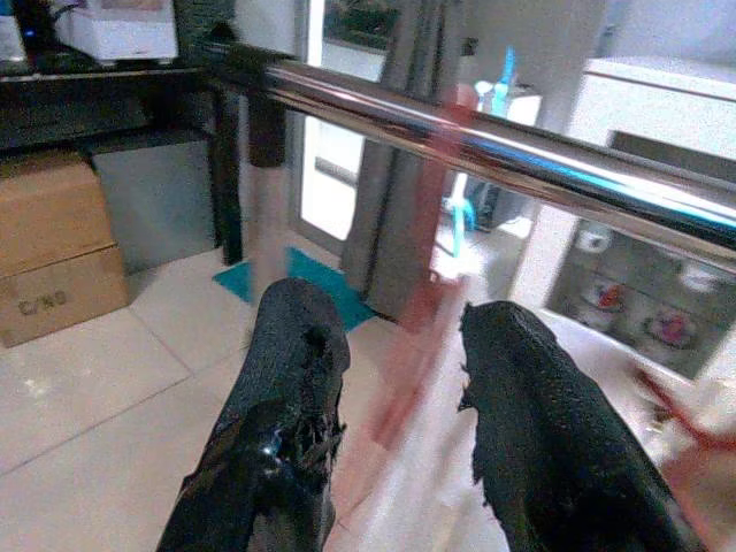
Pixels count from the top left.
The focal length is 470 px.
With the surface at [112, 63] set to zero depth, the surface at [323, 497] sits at -104 centimetres.
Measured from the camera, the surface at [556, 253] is 77 centimetres away.
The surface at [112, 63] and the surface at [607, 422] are 134 centimetres apart.
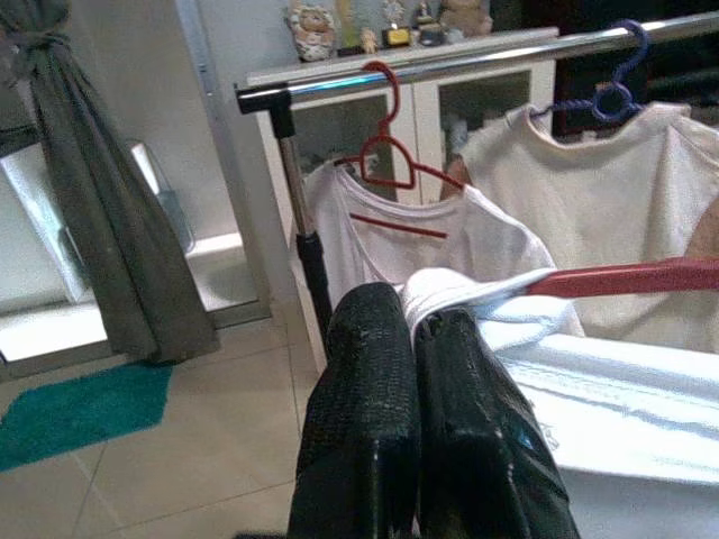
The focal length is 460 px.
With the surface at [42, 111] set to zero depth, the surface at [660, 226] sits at -50 centimetres.
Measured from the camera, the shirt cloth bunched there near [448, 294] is 9 centimetres away.
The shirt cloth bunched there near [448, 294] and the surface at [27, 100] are 134 centimetres apart.
